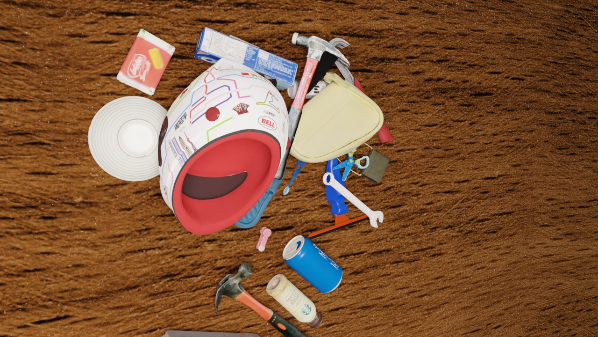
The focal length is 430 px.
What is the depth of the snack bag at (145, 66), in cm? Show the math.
Edge pixels: (158, 37), (133, 87)
Actual size: about 11.5 cm
Apparent size = sqrt((158 - 133)^2 + (87 - 37)^2) = 56 px
Distance from the camera = focal length * actual size / apparent size = 430 * 11.5 / 56 = 88.3 cm
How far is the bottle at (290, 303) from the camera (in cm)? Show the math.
Edge pixels: (270, 279), (319, 325)
Actual size: about 16.2 cm
Apparent size = sqrt((319 - 270)^2 + (325 - 279)^2) = 67 px
Distance from the camera = focal length * actual size / apparent size = 430 * 16.2 / 67 = 104.0 cm
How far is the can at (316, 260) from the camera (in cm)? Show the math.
Edge pixels: (287, 242), (338, 285)
Actual size: about 16.1 cm
Apparent size = sqrt((338 - 287)^2 + (285 - 242)^2) = 67 px
Distance from the camera = focal length * actual size / apparent size = 430 * 16.1 / 67 = 103.3 cm
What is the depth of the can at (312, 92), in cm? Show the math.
Edge pixels: (287, 88), (324, 88)
Actual size: about 8.9 cm
Apparent size = 324 - 287 = 37 px
Distance from the camera = focal length * actual size / apparent size = 430 * 8.9 / 37 = 103.4 cm
